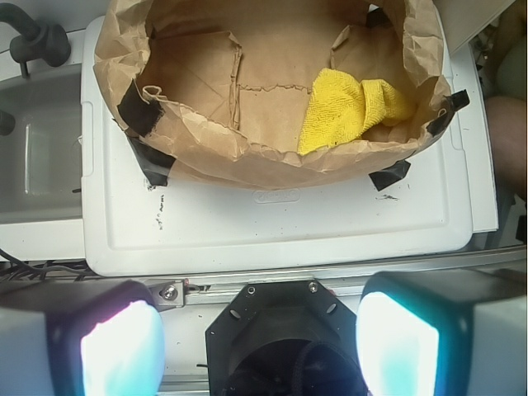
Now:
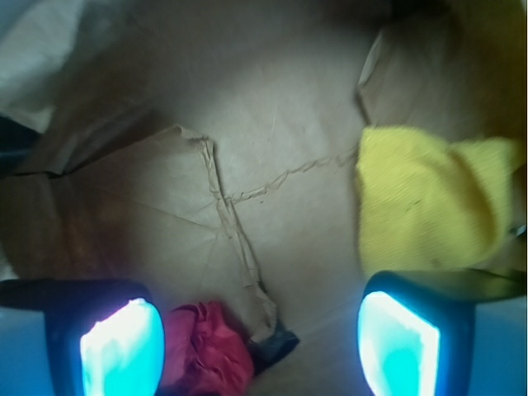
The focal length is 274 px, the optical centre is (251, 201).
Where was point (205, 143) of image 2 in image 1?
[238, 49]
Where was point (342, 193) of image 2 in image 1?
[303, 108]
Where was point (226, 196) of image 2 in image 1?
[237, 83]
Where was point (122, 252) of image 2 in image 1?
[166, 91]
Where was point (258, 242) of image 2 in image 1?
[245, 115]
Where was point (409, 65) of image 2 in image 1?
[365, 54]
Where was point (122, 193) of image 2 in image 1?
[181, 60]
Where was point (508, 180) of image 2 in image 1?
[381, 96]
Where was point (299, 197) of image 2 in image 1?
[277, 100]
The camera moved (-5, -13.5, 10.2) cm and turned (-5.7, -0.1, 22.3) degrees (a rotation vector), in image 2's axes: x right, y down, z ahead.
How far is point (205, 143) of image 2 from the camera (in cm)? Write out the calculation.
Match in image 1: (238, 49)
Lens distortion: small
With the camera's turn undone = (238, 49) rotated by (5.7, 0.1, -22.3) degrees = (172, 30)
Shift in y = 30 - 143 = -113 px
Pixels from centre = 30 - 201 = -171 px
Depth = (focal length · move down - pixels from centre · move ahead) / shift = (274 · (-13.5) - (-171) · 10.2) / (-113) = (-3699 - (-1744.2)) / (-113) = -1954.8 / (-113) = 17.3 cm
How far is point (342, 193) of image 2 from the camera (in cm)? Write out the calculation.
Match in image 1: (303, 108)
Lens distortion: small
With the camera's turn undone = (303, 108) rotated by (5.7, 0.1, -22.3) degrees = (259, 63)
Shift in y = 63 - 193 = -130 px
Pixels from centre = 63 - 201 = -138 px
Depth = (focal length · move down - pixels from centre · move ahead) / shift = (274 · (-13.5) - (-138) · 10.2) / (-130) = (-3699 - (-1407.6)) / (-130) = -2291.4 / (-130) = 17.6 cm
